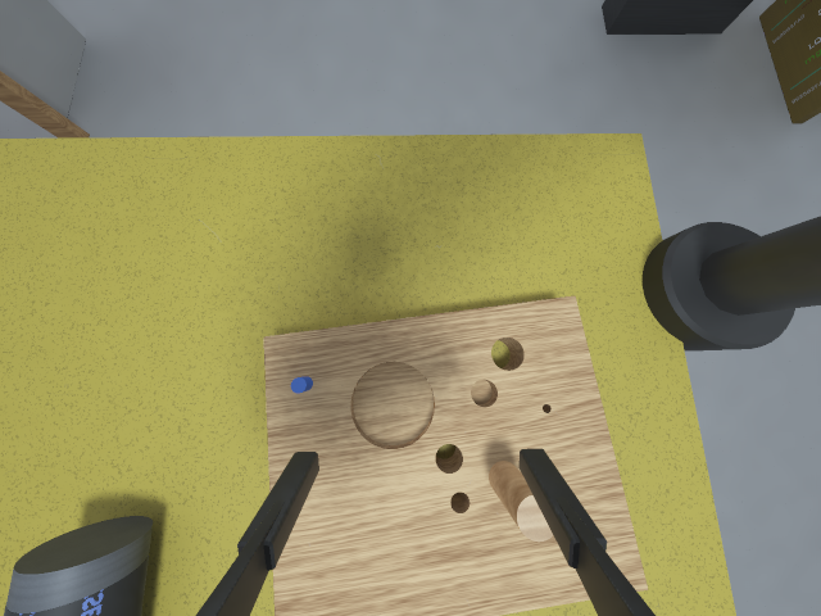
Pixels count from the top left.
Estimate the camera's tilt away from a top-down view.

11°.

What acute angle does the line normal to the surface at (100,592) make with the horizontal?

31°.

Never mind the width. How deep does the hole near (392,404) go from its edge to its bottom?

0.3 inches.

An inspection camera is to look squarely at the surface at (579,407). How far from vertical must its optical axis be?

0°.

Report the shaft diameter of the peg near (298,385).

0.3 inches.

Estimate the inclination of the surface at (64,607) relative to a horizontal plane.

33°.

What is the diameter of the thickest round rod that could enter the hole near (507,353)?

0.8 inches.

